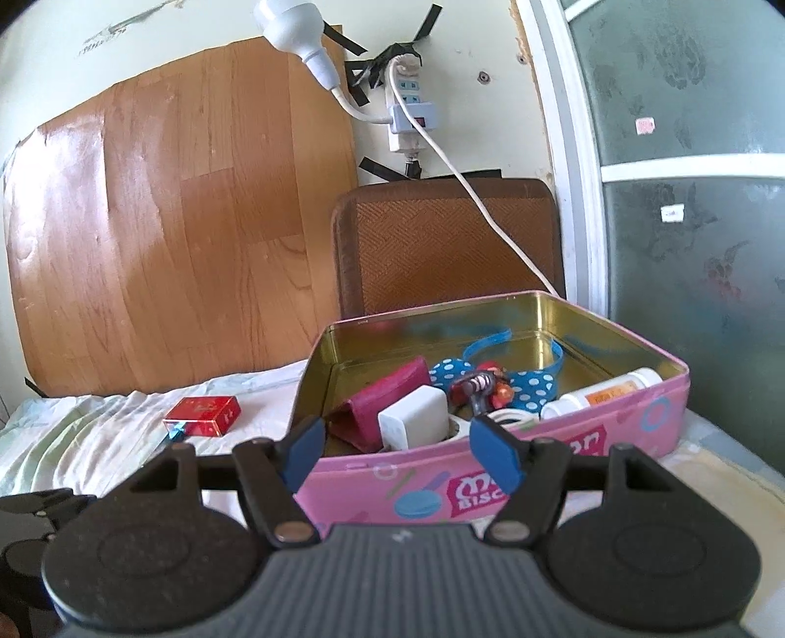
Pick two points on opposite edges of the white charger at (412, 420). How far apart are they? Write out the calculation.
Real span ≈ 6.1 cm
Edge pixels: (380, 433), (448, 407)
Apparent span = √((448 - 380)² + (433 - 407)²) = 73 px
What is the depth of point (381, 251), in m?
0.519
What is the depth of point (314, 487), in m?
0.201
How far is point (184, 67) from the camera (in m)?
0.385
